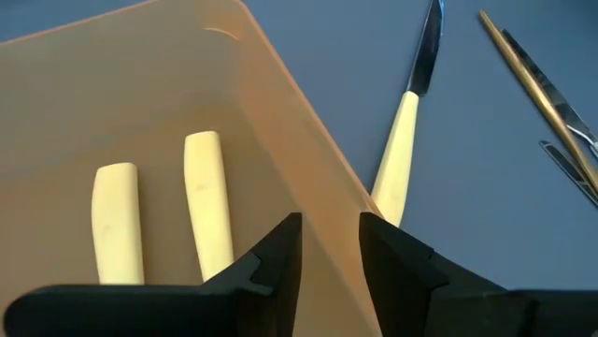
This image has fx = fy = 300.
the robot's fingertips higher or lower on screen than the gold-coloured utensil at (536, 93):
lower
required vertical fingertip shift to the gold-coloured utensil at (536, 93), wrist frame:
0.03 metres up
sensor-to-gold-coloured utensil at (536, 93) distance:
0.22 metres
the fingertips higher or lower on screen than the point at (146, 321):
higher
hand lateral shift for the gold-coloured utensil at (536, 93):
0.16 metres to the right
